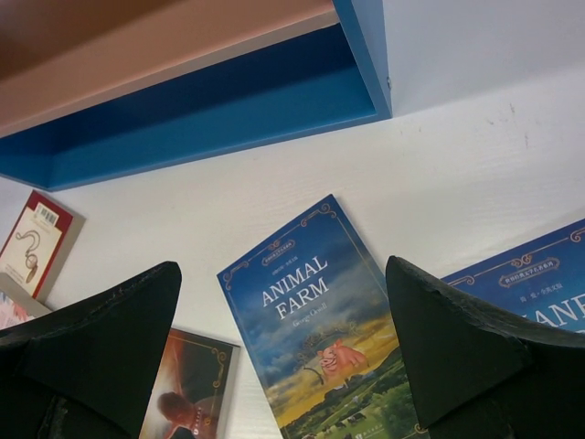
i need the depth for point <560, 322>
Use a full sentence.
Measured from the camera, point <560, 322> is 22.9 cm away.
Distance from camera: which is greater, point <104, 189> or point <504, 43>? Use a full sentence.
Seen from the camera, of point <104, 189> and point <504, 43> the further one is point <104, 189>.
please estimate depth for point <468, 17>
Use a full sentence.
Along the camera's viewing axis, point <468, 17> is 33.4 cm out.
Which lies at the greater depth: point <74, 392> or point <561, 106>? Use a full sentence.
Ranking point <74, 392> and point <561, 106> by depth, the farther comes out as point <561, 106>.
